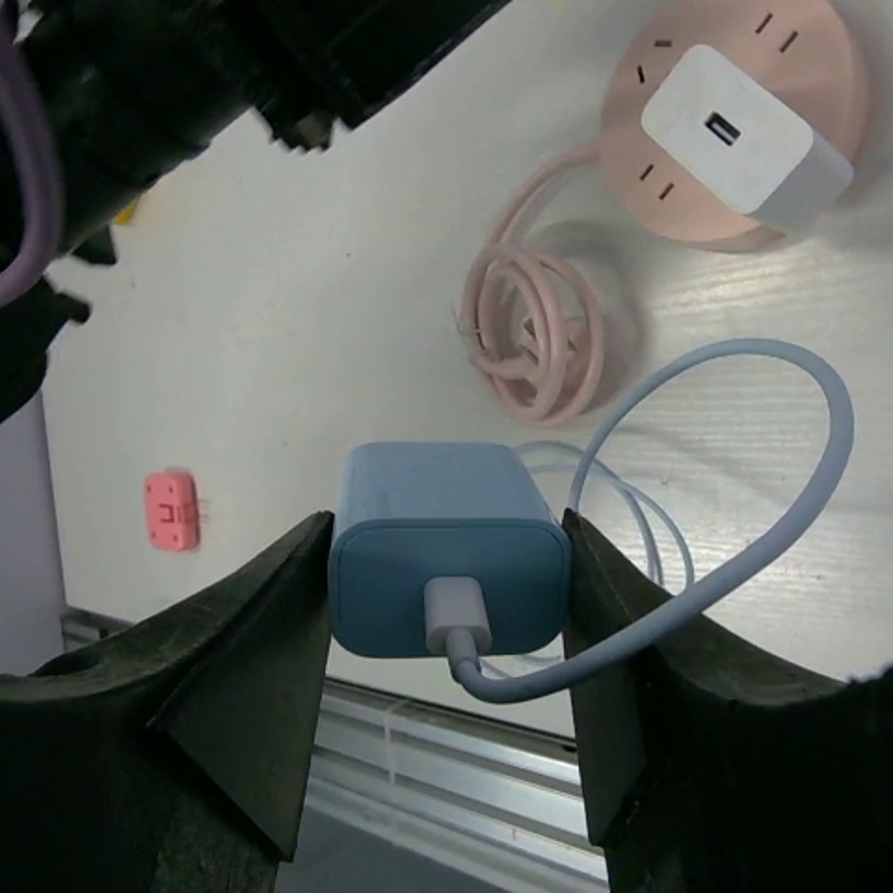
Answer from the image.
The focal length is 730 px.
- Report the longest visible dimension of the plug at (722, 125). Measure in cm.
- Around 6.7 cm
